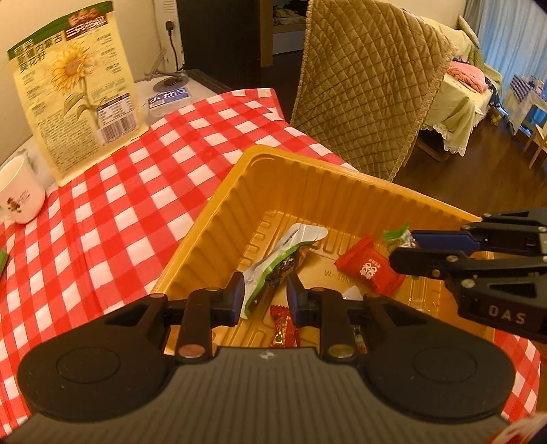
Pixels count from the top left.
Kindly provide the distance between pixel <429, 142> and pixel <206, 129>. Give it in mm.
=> I get 1785 mm.
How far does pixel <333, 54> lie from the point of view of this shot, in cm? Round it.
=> Pixel <333, 54> sits about 60 cm away.
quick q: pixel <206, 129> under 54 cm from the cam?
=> Yes
